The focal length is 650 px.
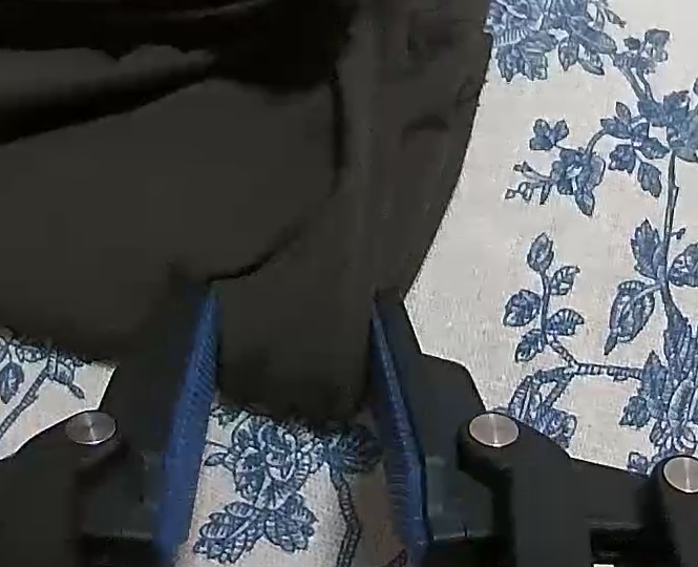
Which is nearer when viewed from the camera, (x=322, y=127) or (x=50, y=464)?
(x=50, y=464)

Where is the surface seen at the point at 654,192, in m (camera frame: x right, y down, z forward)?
(0.076, -0.019, 0.147)

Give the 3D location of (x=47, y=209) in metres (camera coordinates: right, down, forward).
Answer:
(-0.068, -0.015, 0.136)

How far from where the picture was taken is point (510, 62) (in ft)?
0.551

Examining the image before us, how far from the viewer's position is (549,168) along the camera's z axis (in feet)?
0.498

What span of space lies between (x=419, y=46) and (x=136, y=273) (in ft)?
0.277

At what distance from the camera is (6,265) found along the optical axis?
0.432ft

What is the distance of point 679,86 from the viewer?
6.41 inches

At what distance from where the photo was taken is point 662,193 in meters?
0.147

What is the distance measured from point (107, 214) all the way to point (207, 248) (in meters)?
0.026

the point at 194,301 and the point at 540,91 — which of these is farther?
the point at 540,91

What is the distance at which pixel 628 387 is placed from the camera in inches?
4.98

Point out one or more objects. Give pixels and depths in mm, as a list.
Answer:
- pants (97,119): 144 mm

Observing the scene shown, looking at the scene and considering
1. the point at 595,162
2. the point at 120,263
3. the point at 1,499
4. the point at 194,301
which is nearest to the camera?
the point at 1,499

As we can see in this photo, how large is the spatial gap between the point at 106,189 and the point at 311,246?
5.0 centimetres

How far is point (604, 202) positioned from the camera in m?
0.147

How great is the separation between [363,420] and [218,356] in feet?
0.100

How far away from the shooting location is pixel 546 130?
0.514 feet
